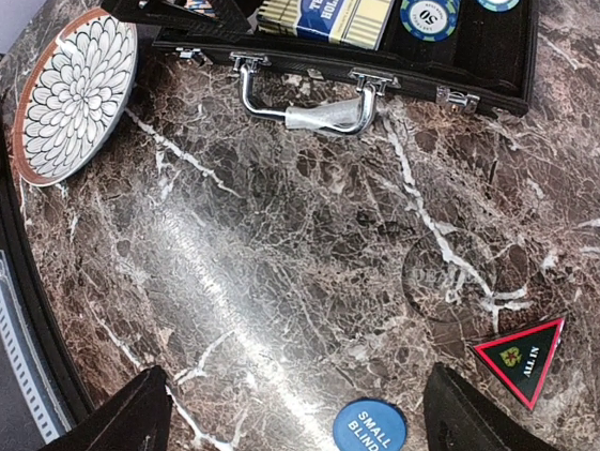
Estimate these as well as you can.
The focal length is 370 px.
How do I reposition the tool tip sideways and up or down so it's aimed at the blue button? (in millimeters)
49 mm right, 135 mm down.
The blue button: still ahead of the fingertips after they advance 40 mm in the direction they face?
Yep.
